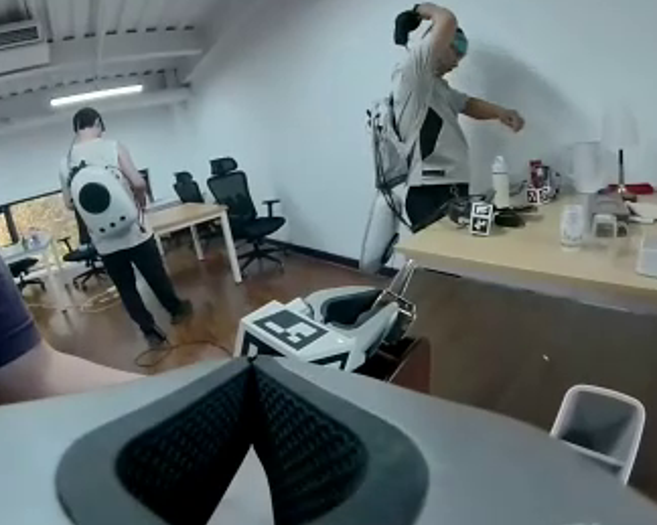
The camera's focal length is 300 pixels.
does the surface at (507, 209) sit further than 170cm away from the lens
nope
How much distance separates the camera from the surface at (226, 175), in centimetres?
265.3cm
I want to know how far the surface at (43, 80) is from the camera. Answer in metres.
2.374m
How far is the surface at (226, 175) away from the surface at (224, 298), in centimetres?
117.3cm
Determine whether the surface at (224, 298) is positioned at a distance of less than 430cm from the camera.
yep
